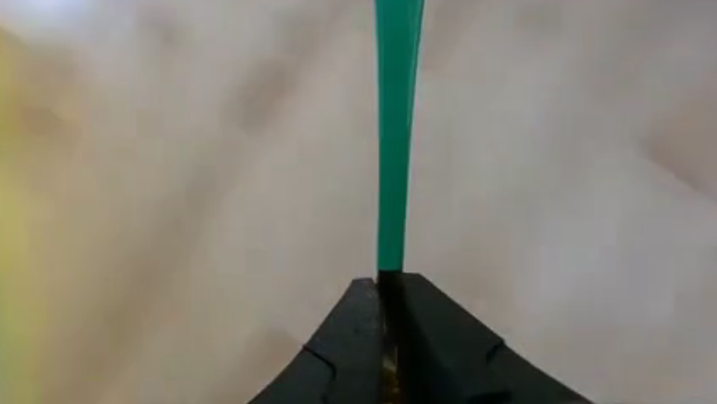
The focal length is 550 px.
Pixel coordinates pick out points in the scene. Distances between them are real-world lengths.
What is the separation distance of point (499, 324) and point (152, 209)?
161mm

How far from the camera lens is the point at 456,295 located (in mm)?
222

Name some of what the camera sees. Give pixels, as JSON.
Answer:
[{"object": "green-handled spoon", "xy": [394, 81]}]

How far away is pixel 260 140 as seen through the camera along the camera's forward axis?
244 mm

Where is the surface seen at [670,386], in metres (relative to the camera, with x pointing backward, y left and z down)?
(-0.205, -0.115, 0.068)

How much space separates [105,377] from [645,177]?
24.6 centimetres

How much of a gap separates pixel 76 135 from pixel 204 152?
0.228 feet

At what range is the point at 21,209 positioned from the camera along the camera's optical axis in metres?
0.261

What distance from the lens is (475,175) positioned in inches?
8.93

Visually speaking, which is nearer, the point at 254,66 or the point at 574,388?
the point at 574,388

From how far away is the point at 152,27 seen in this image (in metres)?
0.261

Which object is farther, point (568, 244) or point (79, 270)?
point (79, 270)

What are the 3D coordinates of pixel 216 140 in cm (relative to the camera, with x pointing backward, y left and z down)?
(-24.8, 6.6, -2.8)

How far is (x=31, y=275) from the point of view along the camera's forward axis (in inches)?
10.06

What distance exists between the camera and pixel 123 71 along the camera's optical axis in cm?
26.1

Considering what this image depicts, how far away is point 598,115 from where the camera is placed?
22.2 centimetres

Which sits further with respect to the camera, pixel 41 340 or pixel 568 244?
pixel 41 340

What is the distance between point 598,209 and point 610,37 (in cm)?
7.0
